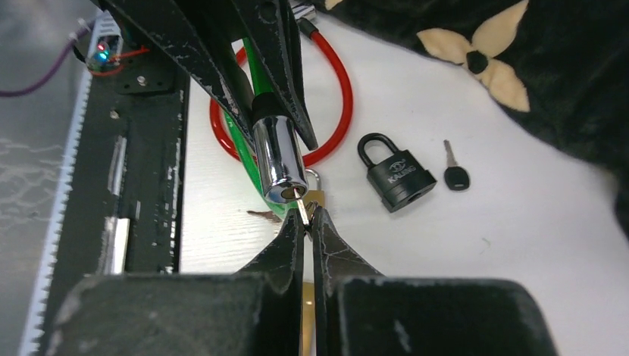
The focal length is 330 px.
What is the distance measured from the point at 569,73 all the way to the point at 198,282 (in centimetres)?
40.4

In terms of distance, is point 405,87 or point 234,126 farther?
point 405,87

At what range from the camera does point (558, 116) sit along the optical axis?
345 mm

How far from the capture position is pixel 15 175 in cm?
35.1

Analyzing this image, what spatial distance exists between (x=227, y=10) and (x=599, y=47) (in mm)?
329

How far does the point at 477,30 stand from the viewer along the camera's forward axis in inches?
14.40

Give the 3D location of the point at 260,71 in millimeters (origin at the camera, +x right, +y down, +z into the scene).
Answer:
(-29, -57, 177)

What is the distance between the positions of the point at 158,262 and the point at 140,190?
0.082 meters

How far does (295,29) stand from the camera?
0.188 metres

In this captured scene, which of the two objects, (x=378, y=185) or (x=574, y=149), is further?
(x=574, y=149)

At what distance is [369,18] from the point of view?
0.425 m

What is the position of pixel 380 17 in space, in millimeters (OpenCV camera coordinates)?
(84, -207, 419)

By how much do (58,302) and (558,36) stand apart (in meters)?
0.533

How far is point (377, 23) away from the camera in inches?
16.71

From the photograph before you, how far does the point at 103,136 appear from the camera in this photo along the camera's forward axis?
37.2 cm

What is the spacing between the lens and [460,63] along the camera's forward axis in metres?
0.419

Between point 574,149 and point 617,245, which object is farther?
point 574,149

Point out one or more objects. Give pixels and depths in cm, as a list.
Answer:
- black padlock [396,177]: 33.0 cm
- black-headed key [455,176]: 35.4 cm
- small silver key [301,204]: 14.4 cm
